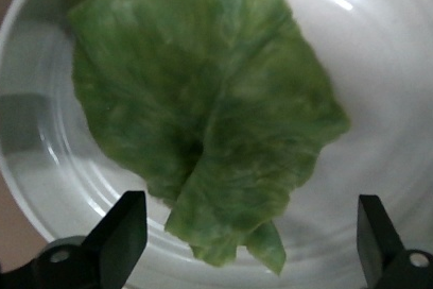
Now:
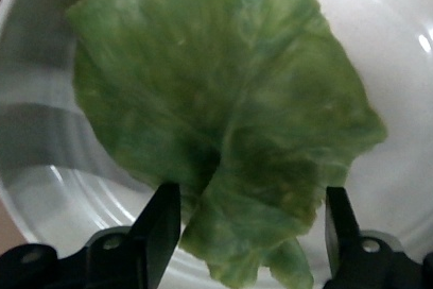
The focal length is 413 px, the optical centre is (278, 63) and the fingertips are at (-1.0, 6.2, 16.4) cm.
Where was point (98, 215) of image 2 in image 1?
[90, 196]
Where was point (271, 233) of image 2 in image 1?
[249, 216]
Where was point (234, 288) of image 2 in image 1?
[215, 265]
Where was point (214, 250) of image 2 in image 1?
[197, 233]
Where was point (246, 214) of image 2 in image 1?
[226, 199]
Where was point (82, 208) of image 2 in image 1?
[76, 190]
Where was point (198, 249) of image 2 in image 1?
[182, 231]
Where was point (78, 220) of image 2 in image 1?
[72, 201]
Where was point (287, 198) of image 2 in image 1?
[263, 182]
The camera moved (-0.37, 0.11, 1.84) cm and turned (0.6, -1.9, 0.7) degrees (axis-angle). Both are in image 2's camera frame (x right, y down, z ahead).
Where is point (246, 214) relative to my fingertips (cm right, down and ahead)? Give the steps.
Same point in image 1: (226, 199)
Lens distortion: small, but there's too little parallax to triangulate reliably
Depth ≈ 14.9 cm
Right of the camera = (x - centre x) · depth / focal length = (246 - 278) · 14.9 / 413 = -1.2 cm
Down from the camera = (y - centre y) · depth / focal length = (214 - 63) · 14.9 / 413 = 5.4 cm
Offset = (right, down, depth) - fingertips = (-1.2, 5.4, 14.9) - (-1.0, 6.2, 16.4) = (-0.2, -0.8, -1.5) cm
Between the fingers? yes
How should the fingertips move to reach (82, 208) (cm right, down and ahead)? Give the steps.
Same point in image 1: (76, 190)
Lens distortion: small
Corrected for the turn = (76, 190) rotated by (-0.6, 1.9, -0.7) degrees = (94, 195)
Disparity in y = 195 - 208 = -13 px
Pixels from centre = 195 - 63 = 132 px
Depth = (focal length · move down - pixels from centre · move ahead) / disparity = (413 · 0.11 - 132 · 1.84) / (-13) = (45.43 - 242.88) / (-13) = -197.45 / (-13) = 15.2 cm
Right of the camera = (x - centre x) · depth / focal length = (82 - 278) · 15.2 / 413 = -7.2 cm
Down from the camera = (y - centre y) · depth / focal length = (208 - 63) · 15.2 / 413 = 5.3 cm
Offset = (right, down, depth) - fingertips = (-7.2, 5.3, 15.2) - (-1.0, 6.2, 16.4) = (-6.2, -0.9, -1.2) cm
Between the fingers? no
